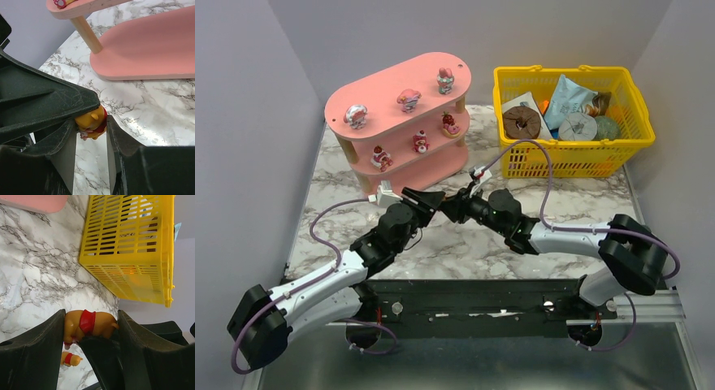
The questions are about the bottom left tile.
Distance the end effector must still advance to draw even with the basket seen at column 130, row 256 in cm? -> 21.9 centimetres
For alignment with the orange bear figurine seen at column 74, row 325, what lateral step should the arm take in cm? -> left 1.4 centimetres
How far across, left or right, is the basket seen at column 130, row 256 from the jaws in cm? -> right 7.9 centimetres
